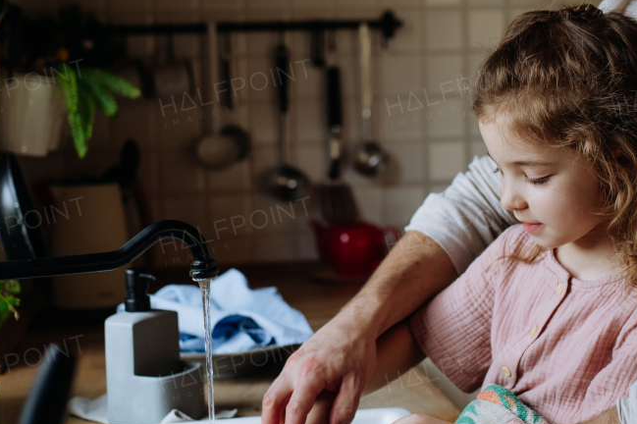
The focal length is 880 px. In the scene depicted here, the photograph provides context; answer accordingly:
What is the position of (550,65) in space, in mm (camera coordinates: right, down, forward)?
(249, -158, 923)

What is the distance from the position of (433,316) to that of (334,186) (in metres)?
1.29

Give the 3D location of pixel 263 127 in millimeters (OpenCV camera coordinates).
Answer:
(-147, -231, 2384)

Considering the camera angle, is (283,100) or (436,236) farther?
(283,100)

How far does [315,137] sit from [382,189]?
24 cm

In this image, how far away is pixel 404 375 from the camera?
54.2 inches

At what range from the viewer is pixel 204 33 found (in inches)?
91.9

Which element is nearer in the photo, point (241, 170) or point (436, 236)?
point (436, 236)

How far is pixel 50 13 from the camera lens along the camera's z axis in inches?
89.6

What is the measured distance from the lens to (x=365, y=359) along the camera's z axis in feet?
3.32

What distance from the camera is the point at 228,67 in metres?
2.35

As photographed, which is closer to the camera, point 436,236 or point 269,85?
point 436,236

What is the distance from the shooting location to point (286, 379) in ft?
3.16

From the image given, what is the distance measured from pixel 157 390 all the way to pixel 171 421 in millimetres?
61

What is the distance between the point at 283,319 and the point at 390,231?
0.70 meters

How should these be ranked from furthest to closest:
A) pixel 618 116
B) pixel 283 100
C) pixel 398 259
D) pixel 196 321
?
pixel 283 100 > pixel 196 321 > pixel 398 259 > pixel 618 116

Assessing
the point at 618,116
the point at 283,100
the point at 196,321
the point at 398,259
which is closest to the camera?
the point at 618,116

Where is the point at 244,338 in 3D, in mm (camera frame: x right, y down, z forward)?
(-121, 209, 1482)

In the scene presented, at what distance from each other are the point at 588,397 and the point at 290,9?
1669 millimetres

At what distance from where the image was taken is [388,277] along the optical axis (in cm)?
111

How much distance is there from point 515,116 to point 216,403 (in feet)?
2.21

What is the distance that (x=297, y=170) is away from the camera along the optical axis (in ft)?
7.88

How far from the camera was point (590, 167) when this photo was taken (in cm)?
91
